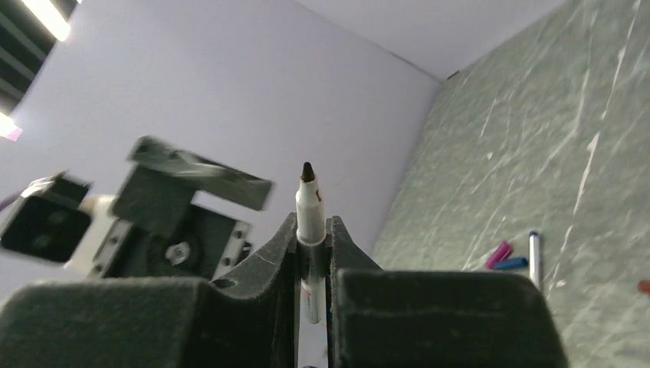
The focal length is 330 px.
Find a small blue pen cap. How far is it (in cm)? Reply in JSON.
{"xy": [513, 264], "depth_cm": 39.3}
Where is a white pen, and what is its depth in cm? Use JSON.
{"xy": [310, 233], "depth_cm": 11.1}
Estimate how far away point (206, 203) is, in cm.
77.1
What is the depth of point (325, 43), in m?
0.867
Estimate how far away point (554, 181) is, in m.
0.400
